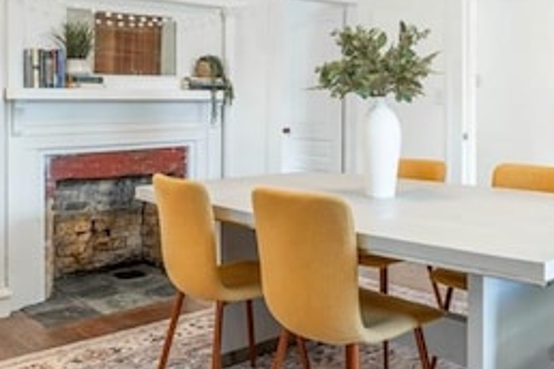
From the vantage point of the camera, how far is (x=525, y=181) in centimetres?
282

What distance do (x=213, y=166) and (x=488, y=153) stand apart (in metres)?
2.71

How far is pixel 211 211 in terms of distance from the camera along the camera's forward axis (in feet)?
7.60

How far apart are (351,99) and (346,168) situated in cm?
60

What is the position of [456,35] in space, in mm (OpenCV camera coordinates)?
(1359, -1127, 4654)

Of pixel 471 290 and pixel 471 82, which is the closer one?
pixel 471 290

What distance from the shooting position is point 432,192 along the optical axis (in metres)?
2.63

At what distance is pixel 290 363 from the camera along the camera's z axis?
9.79 feet

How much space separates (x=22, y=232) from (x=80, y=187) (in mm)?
530

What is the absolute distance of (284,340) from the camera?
2.10m

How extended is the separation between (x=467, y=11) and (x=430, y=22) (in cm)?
34

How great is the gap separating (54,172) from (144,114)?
651mm

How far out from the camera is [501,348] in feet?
5.95

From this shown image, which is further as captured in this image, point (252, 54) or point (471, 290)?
point (252, 54)

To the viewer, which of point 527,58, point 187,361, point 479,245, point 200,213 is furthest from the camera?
point 527,58

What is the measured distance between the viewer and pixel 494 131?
5.82 meters

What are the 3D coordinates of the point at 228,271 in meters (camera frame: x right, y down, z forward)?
(-0.17, 0.34, 2.71)

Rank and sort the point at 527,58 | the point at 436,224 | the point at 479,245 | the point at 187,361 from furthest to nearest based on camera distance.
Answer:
the point at 527,58
the point at 187,361
the point at 436,224
the point at 479,245

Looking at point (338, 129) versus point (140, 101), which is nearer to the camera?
point (140, 101)

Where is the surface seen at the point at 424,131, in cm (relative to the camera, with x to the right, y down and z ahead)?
(118, -42, 503)

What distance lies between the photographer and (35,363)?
10.3ft

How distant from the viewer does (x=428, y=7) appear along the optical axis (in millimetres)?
4846
